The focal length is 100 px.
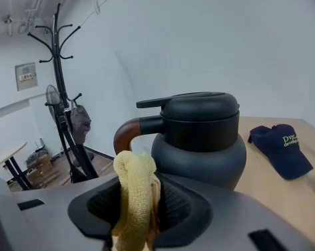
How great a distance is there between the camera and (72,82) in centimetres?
131.5

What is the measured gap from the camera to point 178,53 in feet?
2.127

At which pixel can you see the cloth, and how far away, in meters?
(135,202), 0.071 meters

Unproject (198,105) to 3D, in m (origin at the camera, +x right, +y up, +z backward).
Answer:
(0.036, 0.017, -0.087)

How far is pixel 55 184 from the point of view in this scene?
1.056 metres

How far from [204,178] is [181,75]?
74.8cm

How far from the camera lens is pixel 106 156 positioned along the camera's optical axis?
1.620 metres

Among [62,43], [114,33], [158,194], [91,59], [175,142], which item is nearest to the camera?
[158,194]

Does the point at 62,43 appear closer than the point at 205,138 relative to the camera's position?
No

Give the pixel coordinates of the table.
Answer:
(288, 202)

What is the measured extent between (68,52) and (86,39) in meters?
0.626

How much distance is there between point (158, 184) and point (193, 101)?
0.082 metres

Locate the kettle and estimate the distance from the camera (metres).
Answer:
[201,135], 0.092 metres

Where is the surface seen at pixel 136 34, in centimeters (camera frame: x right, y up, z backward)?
(-15.5, 79.3, -68.4)

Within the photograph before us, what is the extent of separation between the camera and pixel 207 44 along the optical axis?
1.801 ft

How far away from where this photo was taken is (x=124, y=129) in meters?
0.115

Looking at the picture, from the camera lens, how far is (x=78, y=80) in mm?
1213

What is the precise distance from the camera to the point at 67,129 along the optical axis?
0.493 m

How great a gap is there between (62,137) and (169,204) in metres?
0.797

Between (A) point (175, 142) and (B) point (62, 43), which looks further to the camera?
(B) point (62, 43)
